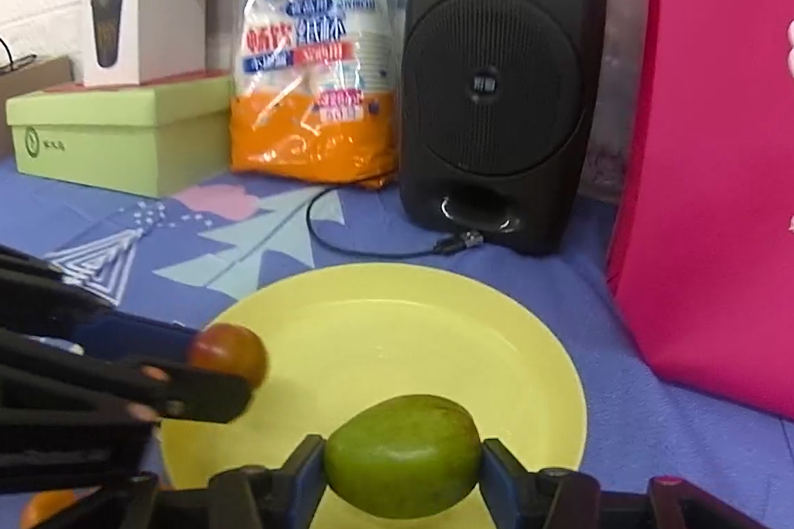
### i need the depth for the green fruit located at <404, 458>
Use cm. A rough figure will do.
Approx. 12 centimetres

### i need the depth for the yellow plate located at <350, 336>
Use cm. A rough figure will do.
Approx. 27 centimetres

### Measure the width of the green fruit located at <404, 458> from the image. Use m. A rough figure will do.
Approx. 0.04 metres

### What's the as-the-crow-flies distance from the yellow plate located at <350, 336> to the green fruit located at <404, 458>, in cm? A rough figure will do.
Approx. 15 centimetres

